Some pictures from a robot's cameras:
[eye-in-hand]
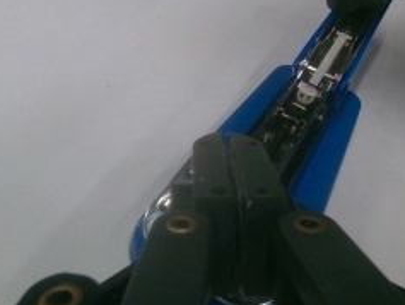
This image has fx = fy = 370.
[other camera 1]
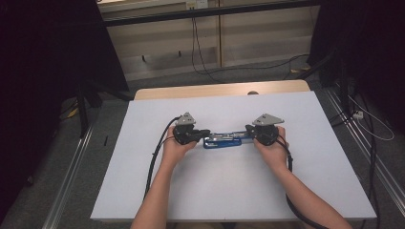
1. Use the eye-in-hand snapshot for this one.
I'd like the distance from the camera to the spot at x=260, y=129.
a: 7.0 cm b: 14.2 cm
b
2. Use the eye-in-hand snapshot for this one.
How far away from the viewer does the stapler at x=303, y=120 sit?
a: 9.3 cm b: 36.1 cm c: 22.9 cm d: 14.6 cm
d
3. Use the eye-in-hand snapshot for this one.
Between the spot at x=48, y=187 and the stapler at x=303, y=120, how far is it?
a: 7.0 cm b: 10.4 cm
b
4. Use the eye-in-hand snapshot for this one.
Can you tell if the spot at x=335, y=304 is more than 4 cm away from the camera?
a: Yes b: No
a
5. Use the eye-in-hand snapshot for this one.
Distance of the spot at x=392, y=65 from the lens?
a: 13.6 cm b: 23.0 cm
b
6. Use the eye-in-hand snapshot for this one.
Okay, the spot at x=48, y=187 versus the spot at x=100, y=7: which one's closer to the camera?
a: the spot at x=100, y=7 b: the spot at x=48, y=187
b
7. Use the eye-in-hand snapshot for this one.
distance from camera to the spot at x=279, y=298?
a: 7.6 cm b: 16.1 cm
a
